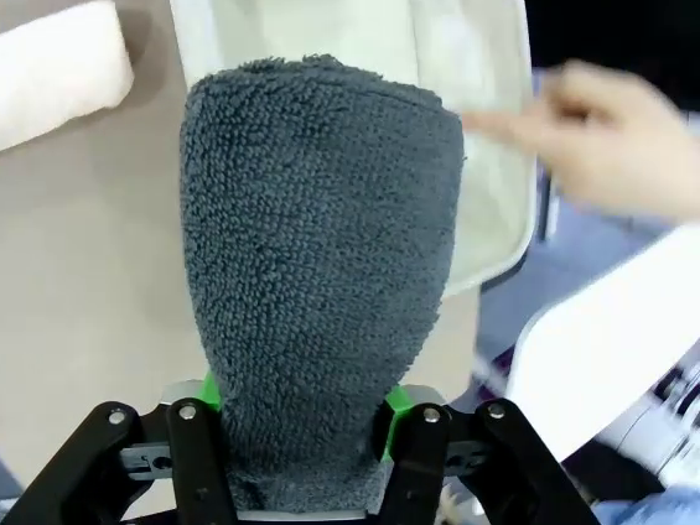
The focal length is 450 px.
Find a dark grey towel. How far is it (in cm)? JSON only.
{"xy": [322, 249], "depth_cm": 9.1}
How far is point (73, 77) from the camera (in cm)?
23.4
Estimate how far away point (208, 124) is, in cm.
8.4
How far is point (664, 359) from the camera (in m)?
1.019
